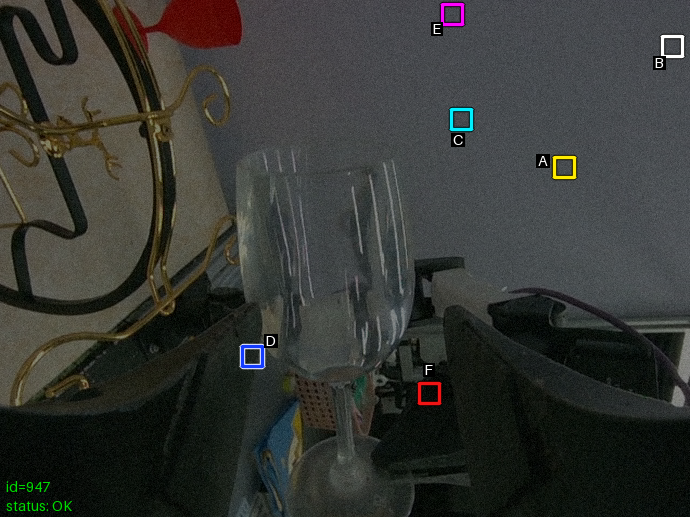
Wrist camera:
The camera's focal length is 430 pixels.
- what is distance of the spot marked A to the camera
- 75.4 centimetres
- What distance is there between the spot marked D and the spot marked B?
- 82.5 centimetres
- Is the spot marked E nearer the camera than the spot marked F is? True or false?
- False
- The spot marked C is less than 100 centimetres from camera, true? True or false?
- True
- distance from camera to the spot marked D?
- 13.8 centimetres
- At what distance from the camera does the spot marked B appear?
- 64.6 centimetres
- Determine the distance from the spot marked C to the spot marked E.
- 16.9 centimetres
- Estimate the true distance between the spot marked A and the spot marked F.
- 63.9 centimetres
